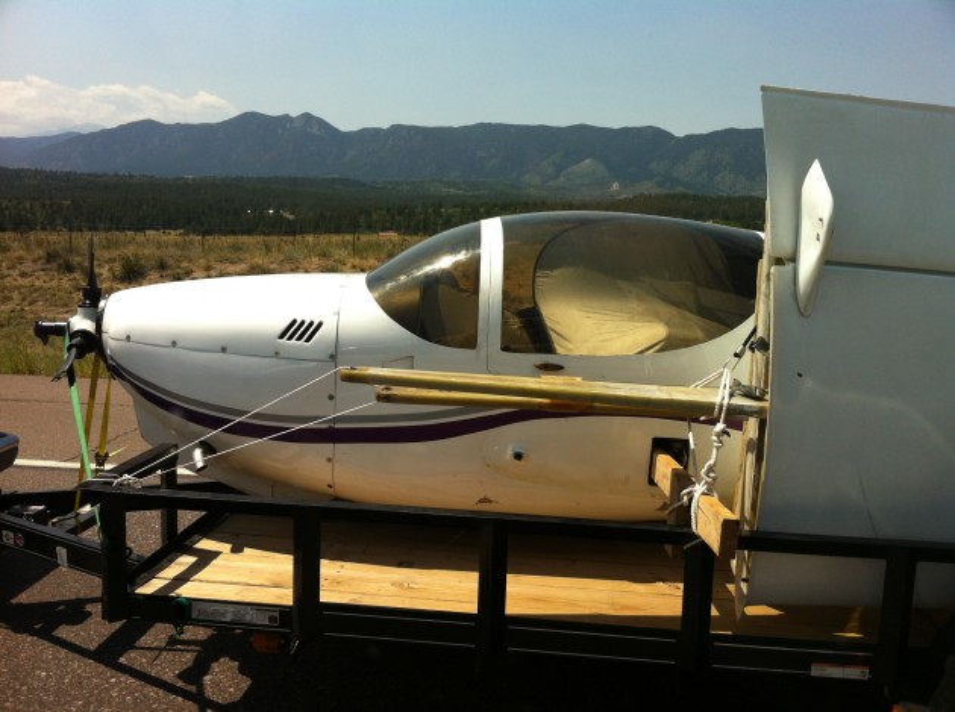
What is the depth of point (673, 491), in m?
3.54
